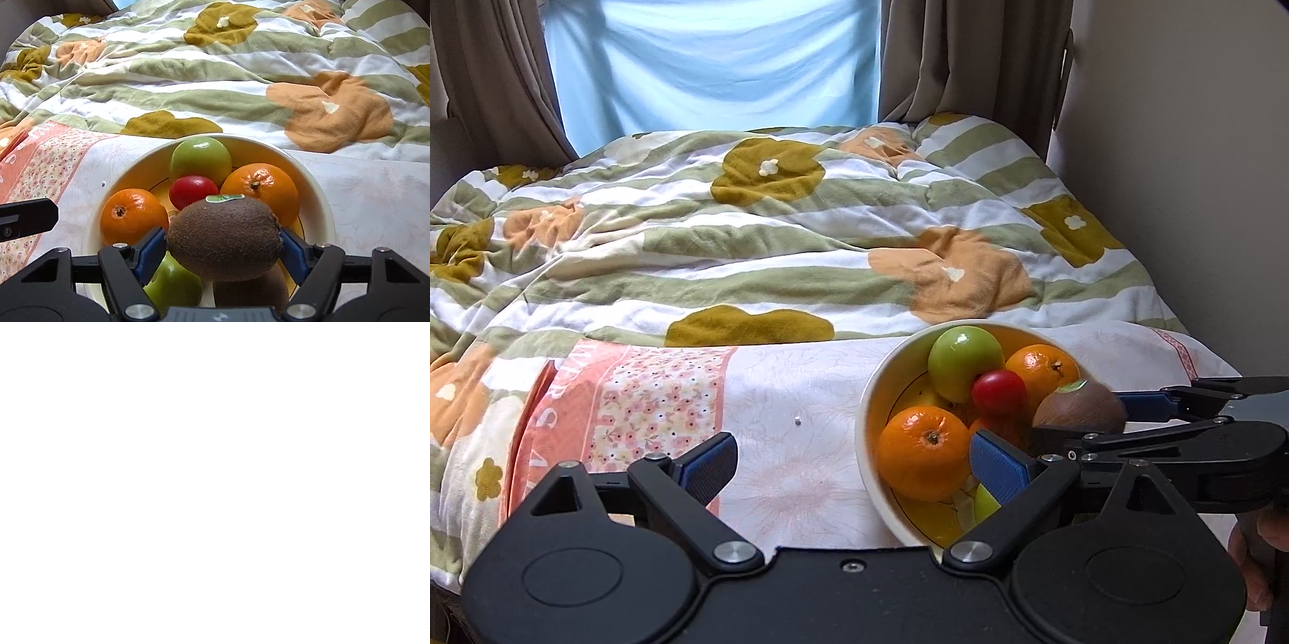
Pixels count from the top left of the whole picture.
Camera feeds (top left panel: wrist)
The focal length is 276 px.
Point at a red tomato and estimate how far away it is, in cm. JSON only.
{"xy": [193, 191], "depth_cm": 19.2}
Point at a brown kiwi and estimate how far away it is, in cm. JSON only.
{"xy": [225, 237], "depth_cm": 11.2}
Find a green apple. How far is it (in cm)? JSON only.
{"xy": [201, 160], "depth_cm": 21.4}
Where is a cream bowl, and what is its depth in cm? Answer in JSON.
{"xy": [321, 198], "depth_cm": 19.5}
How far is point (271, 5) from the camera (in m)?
0.915
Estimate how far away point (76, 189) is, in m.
0.291
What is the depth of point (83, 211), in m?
0.269
